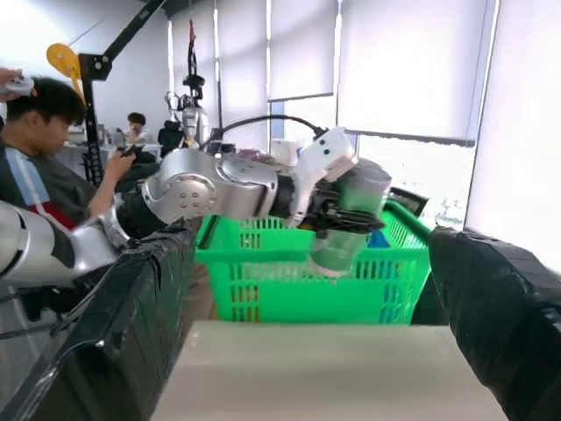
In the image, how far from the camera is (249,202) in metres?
0.336

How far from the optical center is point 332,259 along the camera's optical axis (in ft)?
1.292

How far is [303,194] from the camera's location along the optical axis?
333 mm

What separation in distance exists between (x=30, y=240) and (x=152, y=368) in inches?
11.93

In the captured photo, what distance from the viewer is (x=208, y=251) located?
436 millimetres

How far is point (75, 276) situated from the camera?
0.342 m

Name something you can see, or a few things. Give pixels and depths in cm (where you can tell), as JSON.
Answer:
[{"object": "can", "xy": [337, 246], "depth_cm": 37.8}, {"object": "green basket", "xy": [307, 290]}]

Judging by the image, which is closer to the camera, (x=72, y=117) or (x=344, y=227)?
(x=344, y=227)

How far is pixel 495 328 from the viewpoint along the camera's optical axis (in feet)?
0.231

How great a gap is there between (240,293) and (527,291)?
425 mm

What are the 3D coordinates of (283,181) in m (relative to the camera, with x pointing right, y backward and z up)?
(0.008, -0.347, 0.028)

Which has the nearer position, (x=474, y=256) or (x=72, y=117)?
(x=474, y=256)

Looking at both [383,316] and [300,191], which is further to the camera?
[383,316]

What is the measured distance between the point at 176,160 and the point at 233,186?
0.190 ft

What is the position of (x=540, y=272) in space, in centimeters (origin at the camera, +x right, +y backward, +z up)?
(5.2, -6.7, -1.2)

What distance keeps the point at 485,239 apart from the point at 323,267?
0.333m

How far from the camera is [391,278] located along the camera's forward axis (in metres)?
0.481

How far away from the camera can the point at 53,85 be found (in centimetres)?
104.3
